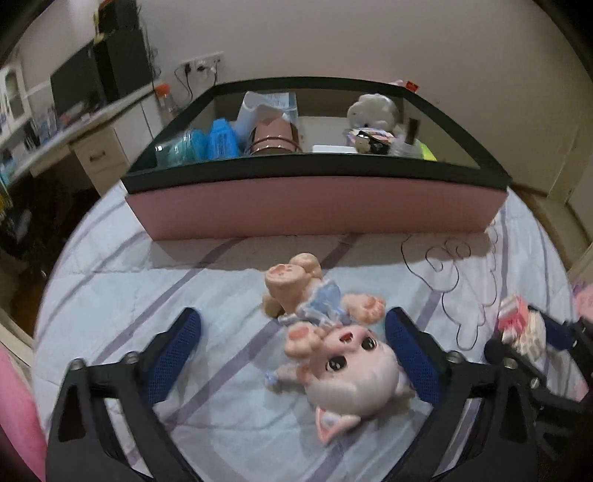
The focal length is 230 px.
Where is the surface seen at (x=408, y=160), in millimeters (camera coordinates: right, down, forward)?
(62, -44, 103)

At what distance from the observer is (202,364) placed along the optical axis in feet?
0.313

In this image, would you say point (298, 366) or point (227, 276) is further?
point (227, 276)

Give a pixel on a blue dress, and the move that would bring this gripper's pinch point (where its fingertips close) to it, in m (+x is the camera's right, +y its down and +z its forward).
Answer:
(325, 301), offset (0.014, -0.012, -0.043)

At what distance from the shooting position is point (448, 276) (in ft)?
0.396

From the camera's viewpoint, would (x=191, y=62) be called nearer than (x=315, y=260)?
No

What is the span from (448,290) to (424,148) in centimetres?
14.8

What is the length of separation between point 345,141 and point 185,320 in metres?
0.222

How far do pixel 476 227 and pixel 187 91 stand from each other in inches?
53.08

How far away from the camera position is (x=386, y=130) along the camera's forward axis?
205 mm

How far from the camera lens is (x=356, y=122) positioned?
0.220 meters

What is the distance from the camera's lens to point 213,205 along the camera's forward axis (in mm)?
125

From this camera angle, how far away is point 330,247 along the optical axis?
14.0 cm

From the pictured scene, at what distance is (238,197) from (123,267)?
0.101 m

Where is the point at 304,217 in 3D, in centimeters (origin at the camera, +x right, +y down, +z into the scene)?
(0.8, -1.6, 13.3)

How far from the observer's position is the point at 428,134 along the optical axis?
0.207m

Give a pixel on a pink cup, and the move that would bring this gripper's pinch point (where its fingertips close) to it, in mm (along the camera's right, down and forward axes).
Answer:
(274,139), offset (-11, -107, 15)

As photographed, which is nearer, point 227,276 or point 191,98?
point 227,276

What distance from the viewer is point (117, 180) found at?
789mm
